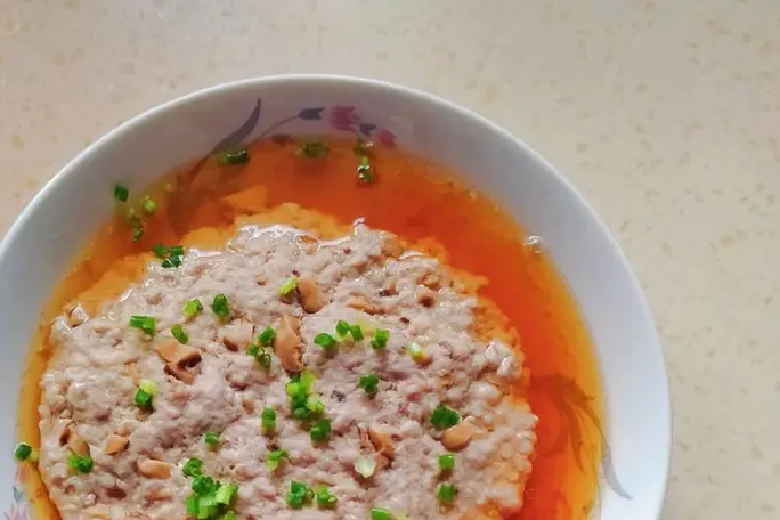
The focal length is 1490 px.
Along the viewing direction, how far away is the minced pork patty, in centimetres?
Roughly 42.8 cm.
